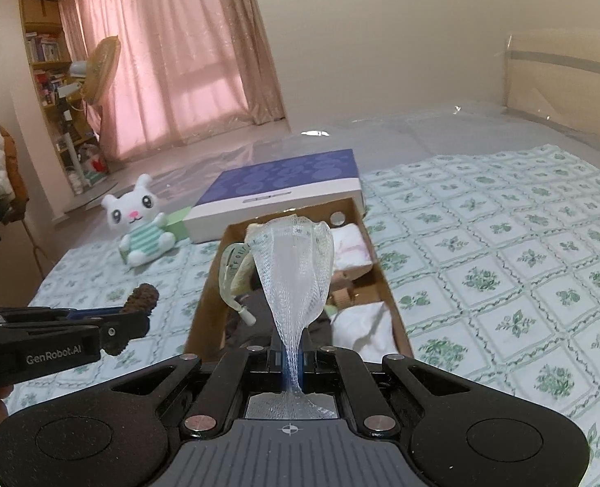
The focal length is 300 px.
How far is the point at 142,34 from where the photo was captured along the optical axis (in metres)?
1.576

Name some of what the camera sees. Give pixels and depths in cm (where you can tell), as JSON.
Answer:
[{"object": "scrunchie", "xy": [143, 296], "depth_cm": 20.8}, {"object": "white mesh bag", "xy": [294, 261]}, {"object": "tape", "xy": [229, 273]}]

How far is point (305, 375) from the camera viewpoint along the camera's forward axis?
0.088 m

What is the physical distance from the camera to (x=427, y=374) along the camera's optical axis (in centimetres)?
7.7

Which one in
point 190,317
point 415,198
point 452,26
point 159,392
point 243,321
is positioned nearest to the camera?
point 159,392

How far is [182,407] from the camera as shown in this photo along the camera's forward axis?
0.219ft

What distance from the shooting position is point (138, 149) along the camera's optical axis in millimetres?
1987

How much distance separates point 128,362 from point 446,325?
0.418 meters

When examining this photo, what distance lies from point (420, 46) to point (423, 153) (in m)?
0.822

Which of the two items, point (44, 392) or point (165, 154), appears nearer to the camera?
point (44, 392)

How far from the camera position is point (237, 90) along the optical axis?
1.879 m

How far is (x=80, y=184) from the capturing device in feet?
5.246

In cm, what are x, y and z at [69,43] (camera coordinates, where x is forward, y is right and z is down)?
(145.1, -172.6, -158.5)

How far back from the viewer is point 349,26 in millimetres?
1113

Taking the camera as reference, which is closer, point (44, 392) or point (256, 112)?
point (44, 392)

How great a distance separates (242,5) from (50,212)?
1.773 metres

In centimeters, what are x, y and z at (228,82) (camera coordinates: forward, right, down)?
(185.3, -47.1, -110.6)

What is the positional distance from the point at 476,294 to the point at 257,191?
0.458 meters
